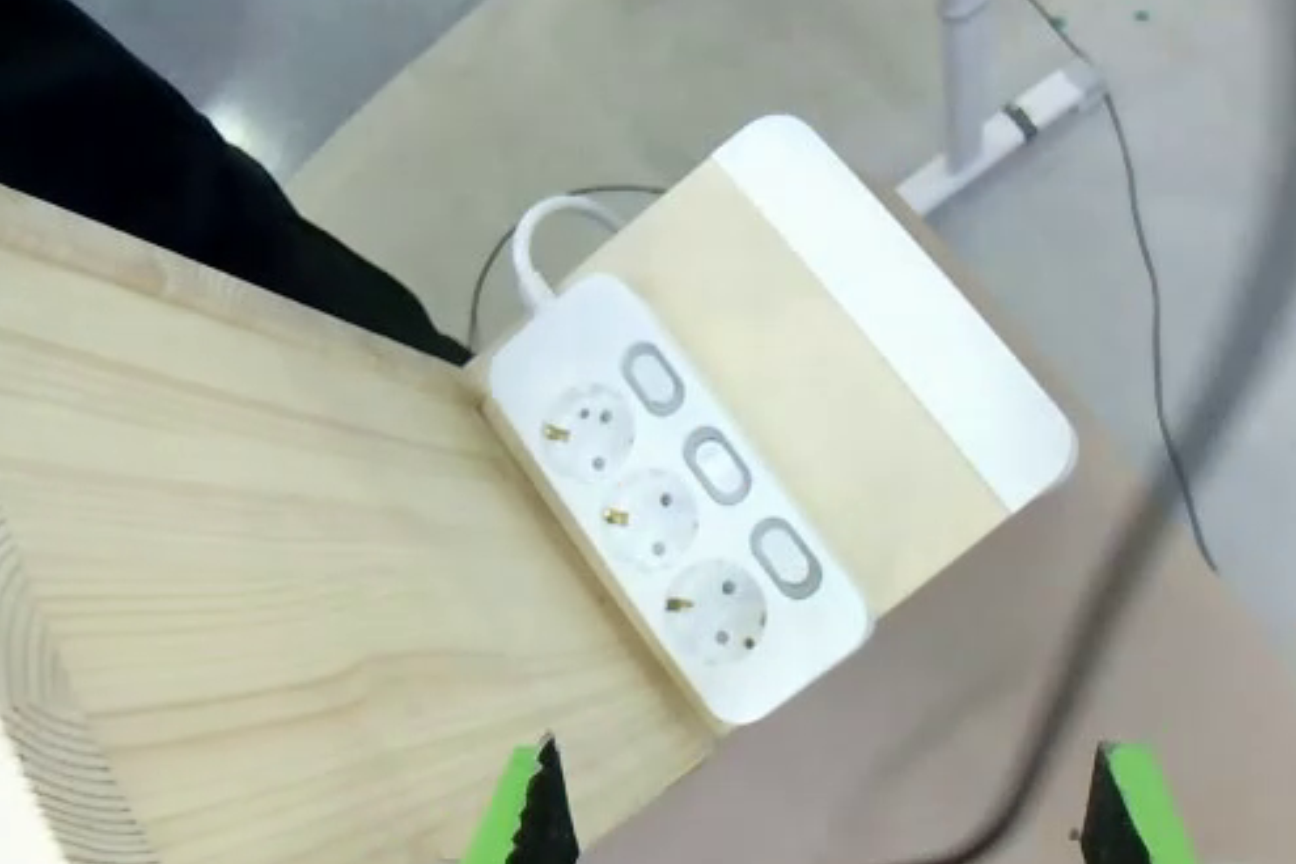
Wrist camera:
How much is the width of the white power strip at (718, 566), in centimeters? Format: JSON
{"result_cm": 7.3}

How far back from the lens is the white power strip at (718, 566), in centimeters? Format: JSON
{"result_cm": 34.2}

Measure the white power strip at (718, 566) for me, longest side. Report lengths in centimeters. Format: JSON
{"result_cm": 17.7}

